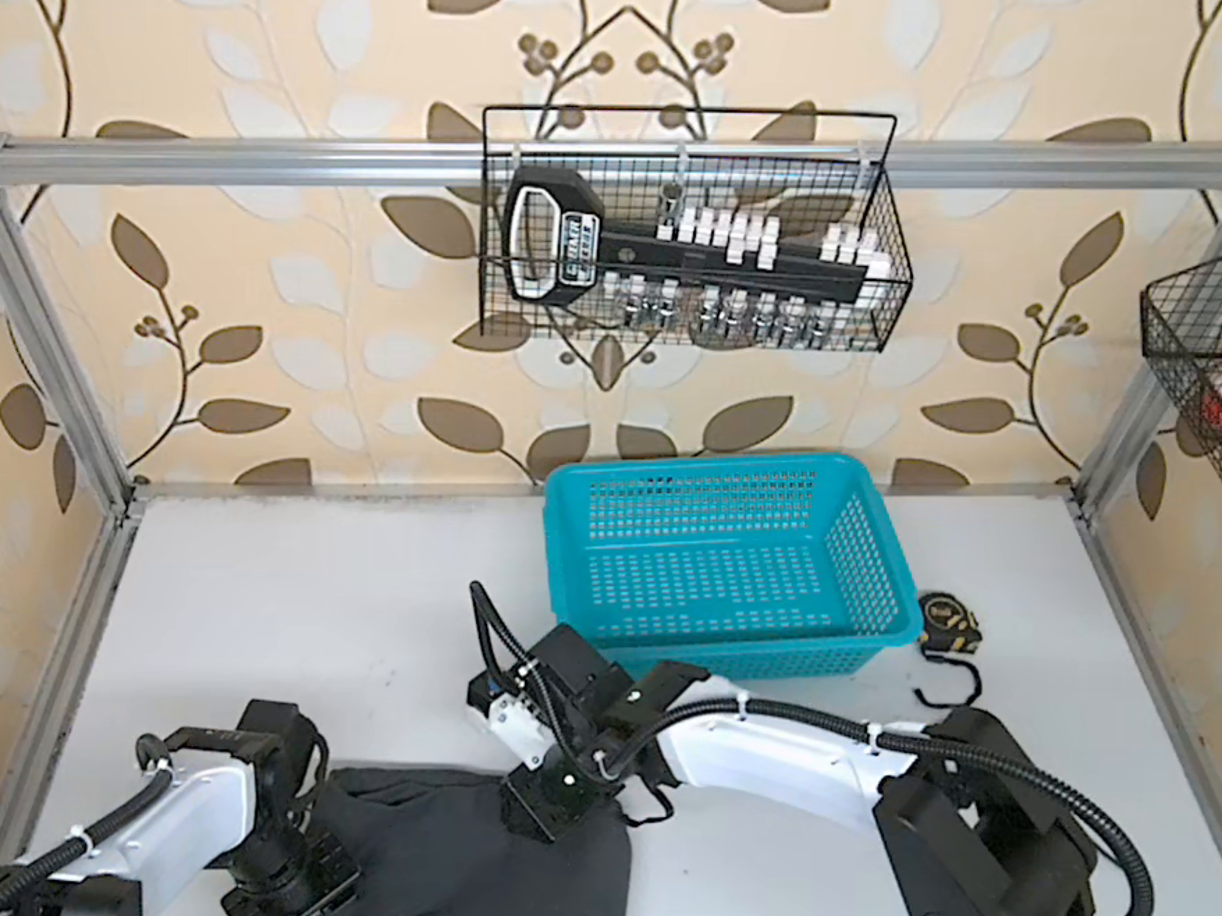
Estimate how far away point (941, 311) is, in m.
1.066
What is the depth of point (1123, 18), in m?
0.851
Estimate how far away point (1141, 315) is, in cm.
88.4
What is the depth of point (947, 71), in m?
0.887
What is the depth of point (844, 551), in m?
1.115
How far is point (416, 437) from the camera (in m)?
1.212
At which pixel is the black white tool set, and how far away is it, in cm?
(558, 247), 86.6 cm
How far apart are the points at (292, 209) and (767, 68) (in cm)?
45.3
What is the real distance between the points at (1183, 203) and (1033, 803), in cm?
74.2
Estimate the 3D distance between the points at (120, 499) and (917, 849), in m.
1.048
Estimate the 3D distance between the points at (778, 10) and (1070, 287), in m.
0.439
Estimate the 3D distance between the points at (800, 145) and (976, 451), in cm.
46.9
